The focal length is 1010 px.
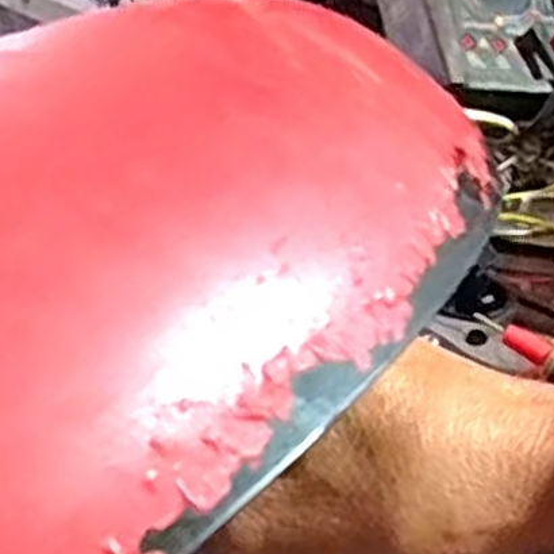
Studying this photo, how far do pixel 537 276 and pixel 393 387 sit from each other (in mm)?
239

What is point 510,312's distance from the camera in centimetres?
41.4

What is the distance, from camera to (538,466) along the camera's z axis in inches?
8.70

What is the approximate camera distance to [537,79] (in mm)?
533

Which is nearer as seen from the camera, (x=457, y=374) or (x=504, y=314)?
(x=457, y=374)

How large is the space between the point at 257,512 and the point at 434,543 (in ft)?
0.131

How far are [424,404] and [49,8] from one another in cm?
85.5

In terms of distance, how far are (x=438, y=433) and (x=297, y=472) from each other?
0.033m

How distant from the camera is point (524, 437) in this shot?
0.741 ft

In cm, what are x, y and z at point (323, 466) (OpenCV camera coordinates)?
(1.0, 4.3, 22.6)

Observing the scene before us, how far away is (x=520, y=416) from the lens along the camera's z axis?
0.231m

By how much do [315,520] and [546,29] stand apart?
15.52 inches

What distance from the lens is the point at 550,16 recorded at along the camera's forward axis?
551mm

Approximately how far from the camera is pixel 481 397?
0.233 m

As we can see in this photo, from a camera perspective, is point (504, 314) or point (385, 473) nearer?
point (385, 473)

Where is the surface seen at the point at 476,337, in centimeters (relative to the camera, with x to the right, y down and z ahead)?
(7.8, 2.4, 39.4)

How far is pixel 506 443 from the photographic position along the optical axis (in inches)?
8.85

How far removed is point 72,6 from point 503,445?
2.736 ft

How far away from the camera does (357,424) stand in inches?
8.92

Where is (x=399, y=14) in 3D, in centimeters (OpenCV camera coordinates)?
(6.5, -14.0, 53.6)
